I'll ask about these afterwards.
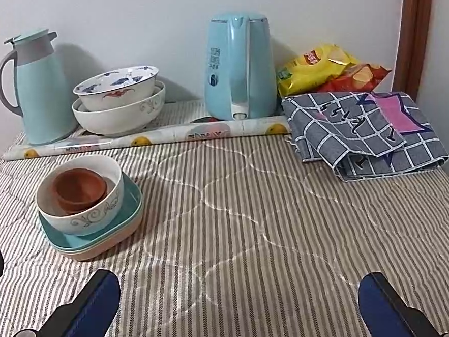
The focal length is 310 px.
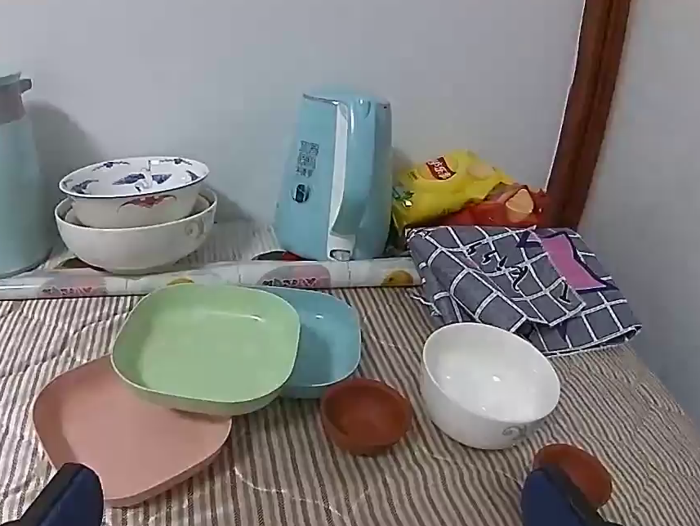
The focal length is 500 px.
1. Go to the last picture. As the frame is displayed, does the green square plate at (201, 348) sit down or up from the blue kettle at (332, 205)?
Down.
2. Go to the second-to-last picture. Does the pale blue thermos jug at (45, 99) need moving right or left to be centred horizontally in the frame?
Right.
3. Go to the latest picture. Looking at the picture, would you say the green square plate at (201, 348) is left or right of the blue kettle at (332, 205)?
Left.
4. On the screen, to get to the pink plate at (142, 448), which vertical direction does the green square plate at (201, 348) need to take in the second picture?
Down.
